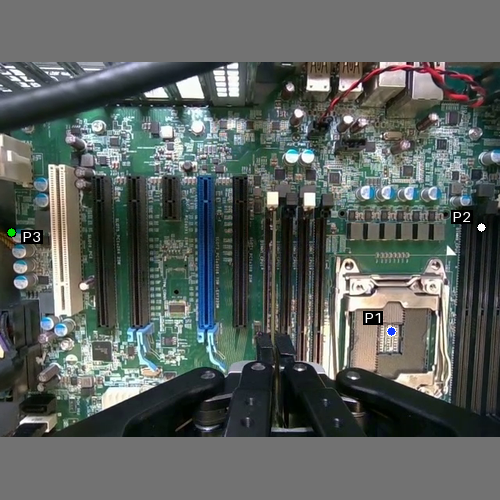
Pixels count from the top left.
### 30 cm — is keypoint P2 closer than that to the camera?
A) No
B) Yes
B

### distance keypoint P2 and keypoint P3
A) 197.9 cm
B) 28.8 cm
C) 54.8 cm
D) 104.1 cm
B

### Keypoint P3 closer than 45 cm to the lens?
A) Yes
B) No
A

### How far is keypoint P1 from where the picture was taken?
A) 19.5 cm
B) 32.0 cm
A

